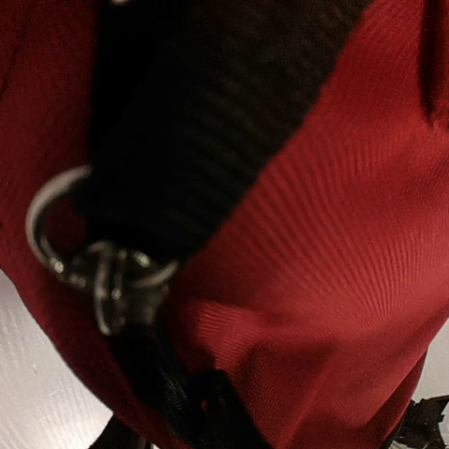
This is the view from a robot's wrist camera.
<question>Left/right offset of the black strap near (x=202, y=112) with respect to the end effector?</question>
<answer>right by 0.003 m</answer>
<question>Could you estimate how far the black strap near (x=202, y=112) is from the camera?</question>
<answer>0.053 m</answer>
<question>Vertically, in the tool's frame, how far is it from the tool tip's line to the black strap near (x=202, y=112)?</question>
<answer>up by 0.081 m</answer>
